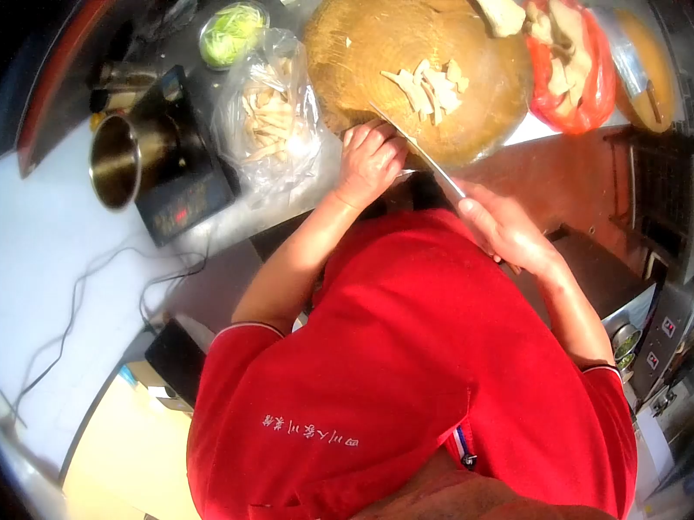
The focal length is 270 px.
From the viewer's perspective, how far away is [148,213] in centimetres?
54.1

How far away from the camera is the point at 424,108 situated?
1.162 feet

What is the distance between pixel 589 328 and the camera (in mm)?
235

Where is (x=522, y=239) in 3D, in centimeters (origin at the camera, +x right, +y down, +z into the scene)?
(20.1, -2.5, 26.0)

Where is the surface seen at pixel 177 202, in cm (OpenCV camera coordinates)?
(-39.8, -13.5, 52.3)

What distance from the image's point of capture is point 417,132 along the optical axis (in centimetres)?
37.9

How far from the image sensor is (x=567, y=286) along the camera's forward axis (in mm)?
247

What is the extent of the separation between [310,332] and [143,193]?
598 millimetres

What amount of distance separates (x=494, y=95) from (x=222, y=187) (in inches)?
21.27

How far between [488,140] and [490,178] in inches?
41.35

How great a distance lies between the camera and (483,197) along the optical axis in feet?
0.950

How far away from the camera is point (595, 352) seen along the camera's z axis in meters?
0.229

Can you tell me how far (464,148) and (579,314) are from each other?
30.8 centimetres

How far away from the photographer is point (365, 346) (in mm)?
228

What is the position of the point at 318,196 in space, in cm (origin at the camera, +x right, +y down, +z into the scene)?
(-6.0, -13.0, 53.5)

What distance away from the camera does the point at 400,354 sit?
0.212 metres
